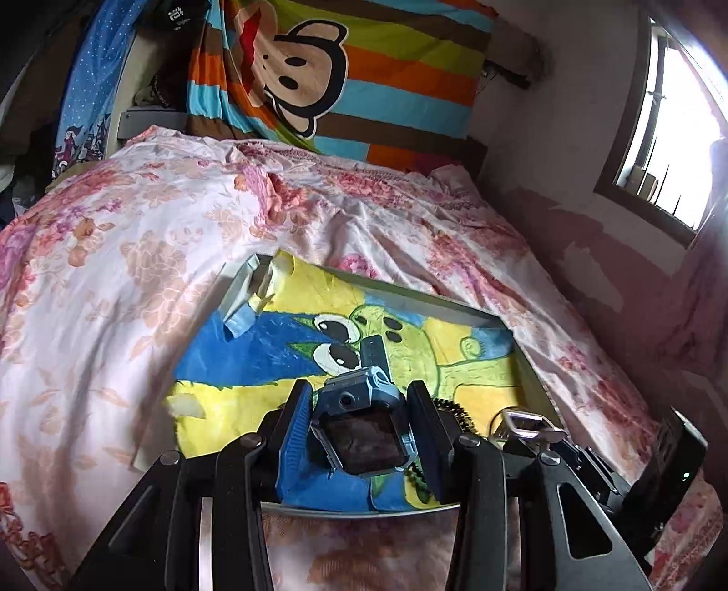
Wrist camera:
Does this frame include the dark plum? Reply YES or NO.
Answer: NO
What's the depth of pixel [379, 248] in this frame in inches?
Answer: 19.7
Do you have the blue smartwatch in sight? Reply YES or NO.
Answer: YES
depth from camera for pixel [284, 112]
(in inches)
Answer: 39.8
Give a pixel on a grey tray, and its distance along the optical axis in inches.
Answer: [496, 318], 14.8 in
